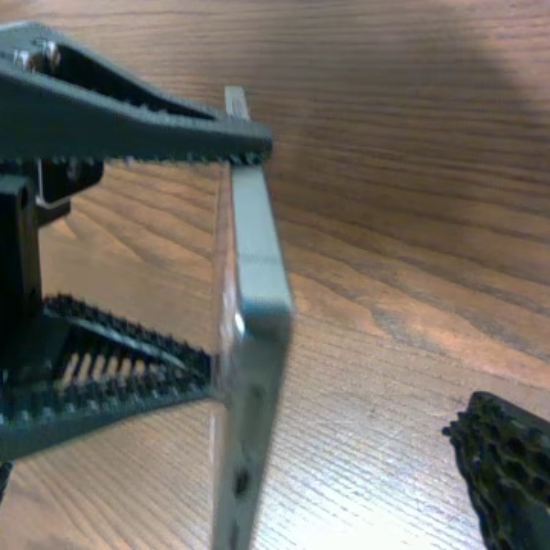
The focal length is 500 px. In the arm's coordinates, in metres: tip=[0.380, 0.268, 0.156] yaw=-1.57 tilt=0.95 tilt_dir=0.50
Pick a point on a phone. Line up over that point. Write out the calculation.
Phone: at (254, 330)
Going straight down, the gripper lands at: (408, 459)
Error right in the image ≈ 0.024 m (measured in the arm's xy plane; from this camera angle, the point appears left of the landing spot)
Error up in the image ≈ 0.016 m
Image right, in the arm's axes = (cos(yaw), sin(yaw)) = (cos(-1.57), sin(-1.57)) = (0.001, -1.000)
Image up, in the arm's axes = (-sin(yaw), cos(yaw)) = (1.000, 0.001)
Move = error right × image right + error up × image up = 0.024 × (0.001, -1.000) + 0.016 × (1.000, 0.001) = (0.016, -0.024) m
Target = tip + move = (0.380, 0.268) + (0.016, -0.024) = (0.396, 0.244) m
Distance to move = √(0.016² + (-0.024)²) = 0.029 m
Lined up before the move (within 0.02 m)? 0.029 ≥ 0.02, so no
